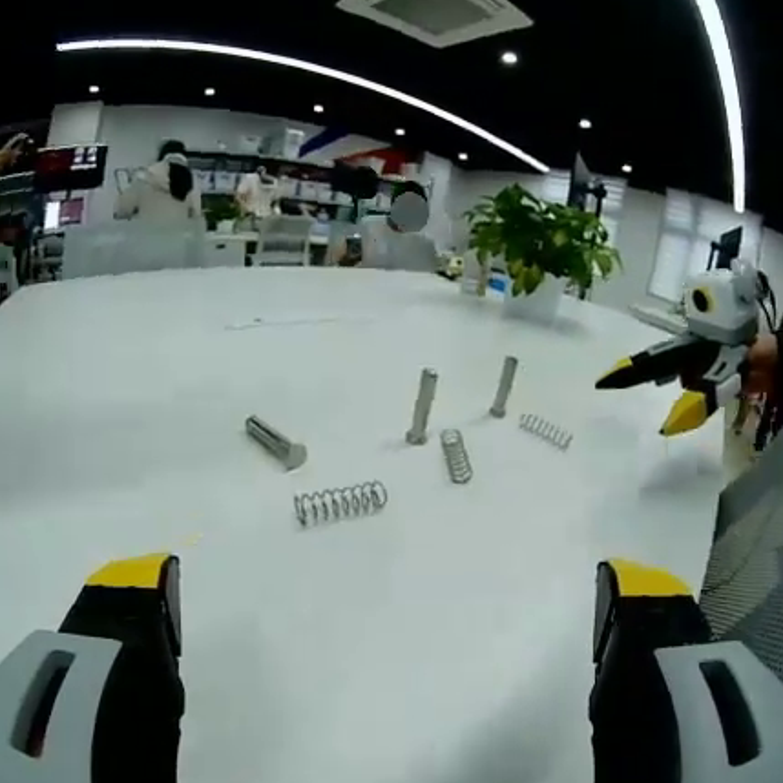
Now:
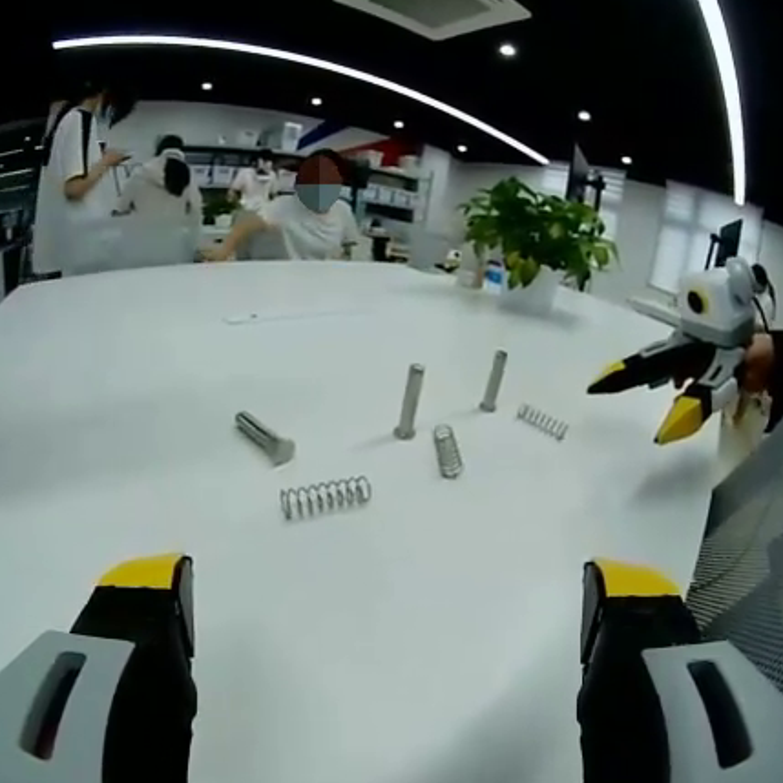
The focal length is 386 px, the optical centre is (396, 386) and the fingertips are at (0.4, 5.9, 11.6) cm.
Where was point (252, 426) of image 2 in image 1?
[263, 430]
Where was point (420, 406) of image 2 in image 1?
[433, 410]
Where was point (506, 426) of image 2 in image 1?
[511, 434]
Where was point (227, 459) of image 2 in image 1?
[236, 464]
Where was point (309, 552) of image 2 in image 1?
[320, 557]
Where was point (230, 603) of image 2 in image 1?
[237, 606]
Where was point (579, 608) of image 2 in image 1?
[591, 609]
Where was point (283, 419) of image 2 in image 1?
[292, 423]
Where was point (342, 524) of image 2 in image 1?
[355, 529]
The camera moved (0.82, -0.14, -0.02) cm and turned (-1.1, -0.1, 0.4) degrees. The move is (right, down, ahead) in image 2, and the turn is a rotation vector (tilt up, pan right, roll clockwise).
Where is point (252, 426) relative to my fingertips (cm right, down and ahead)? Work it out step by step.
In image 1: (263, 430)
Lens distortion: too large to triangulate
Depth ≈ 26.3 cm
Right of the camera ≈ -10.3 cm
Down from the camera ≈ 2.9 cm
Offset = (right, down, depth) - fingertips = (-10.3, 2.9, 26.3) - (0.4, 5.9, 11.6) = (-10.7, -3.0, 14.7) cm
Between the fingers? no
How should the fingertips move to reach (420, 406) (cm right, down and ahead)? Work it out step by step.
In image 1: (433, 410)
Lens distortion: too large to triangulate
Depth ≈ 35.6 cm
Right of the camera = (x - centre x) × depth / focal length = (420 - 396) × 35.6 / 386 = 2.2 cm
Down from the camera = (y - centre y) × depth / focal length = (406 - 386) × 35.6 / 386 = 1.8 cm
Offset = (right, down, depth) - fingertips = (2.2, 1.8, 35.6) - (0.4, 5.9, 11.6) = (1.8, -4.1, 24.0) cm
Between the fingers? no
